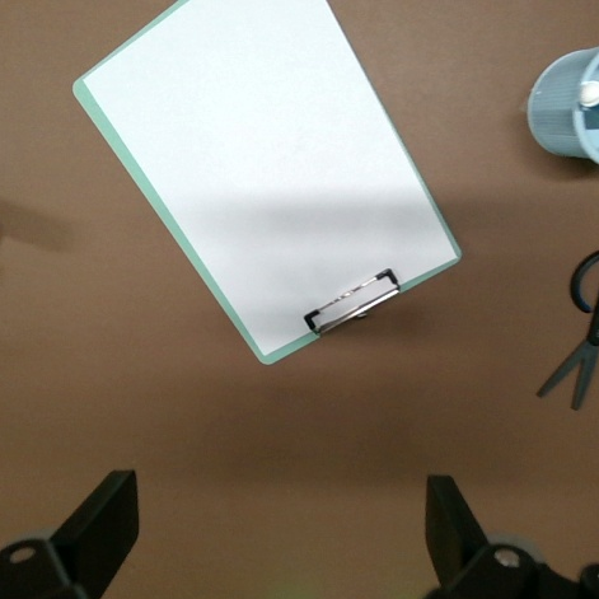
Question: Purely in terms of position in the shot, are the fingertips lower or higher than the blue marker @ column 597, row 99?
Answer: The fingertips are lower in the shot.

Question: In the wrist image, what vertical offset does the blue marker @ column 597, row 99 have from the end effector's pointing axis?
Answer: Offset is 17.0 cm up.

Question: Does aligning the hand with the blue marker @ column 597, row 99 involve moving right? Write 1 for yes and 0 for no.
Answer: 1

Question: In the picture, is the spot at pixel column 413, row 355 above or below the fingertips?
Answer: The spot at pixel column 413, row 355 appears above the fingertips in the picture.

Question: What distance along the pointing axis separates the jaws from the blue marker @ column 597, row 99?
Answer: The blue marker @ column 597, row 99: 15.3 cm.

